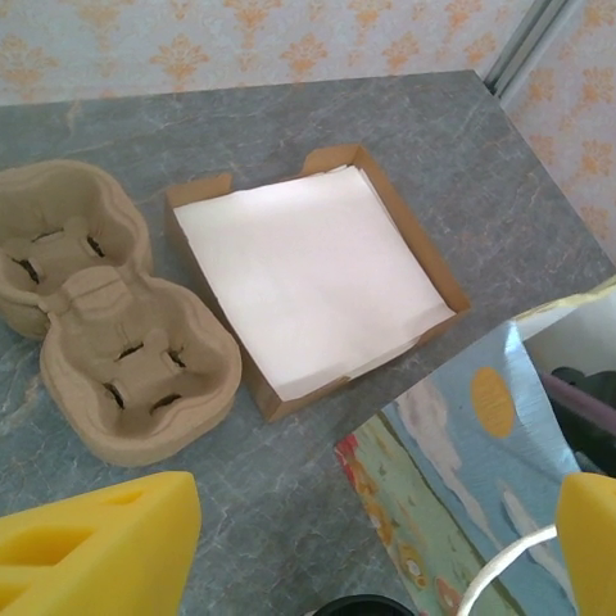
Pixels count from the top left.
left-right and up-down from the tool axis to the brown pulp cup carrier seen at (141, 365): 16.5 centimeters left, 11.6 centimeters down.
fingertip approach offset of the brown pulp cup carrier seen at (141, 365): 22.7 centimeters.
